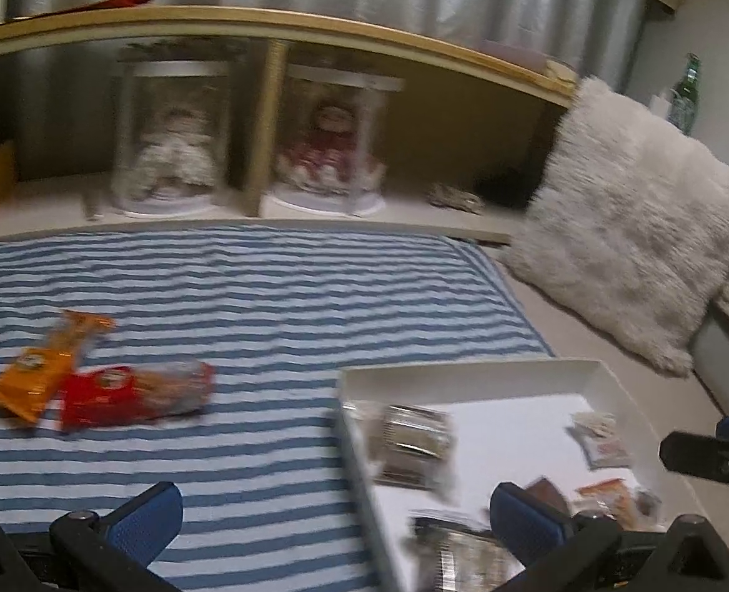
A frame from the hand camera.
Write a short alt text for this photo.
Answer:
Snack packets lie on a striped cloth beside a white tray, with two dolls in clear cases on a shelf behind.
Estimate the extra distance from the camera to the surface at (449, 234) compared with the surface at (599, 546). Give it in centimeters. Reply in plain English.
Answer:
67.6 cm farther.
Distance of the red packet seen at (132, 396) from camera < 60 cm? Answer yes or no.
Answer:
Yes.
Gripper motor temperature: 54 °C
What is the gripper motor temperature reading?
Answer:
The gripper motor temperature is 54 °C.
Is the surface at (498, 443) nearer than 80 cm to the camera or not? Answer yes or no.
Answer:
Yes.
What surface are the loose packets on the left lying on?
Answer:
A blue and white striped cloth
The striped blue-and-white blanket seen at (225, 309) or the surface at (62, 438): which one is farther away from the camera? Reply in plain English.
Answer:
The striped blue-and-white blanket seen at (225, 309) is the more distant one.
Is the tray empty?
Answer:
No, it holds several packets.
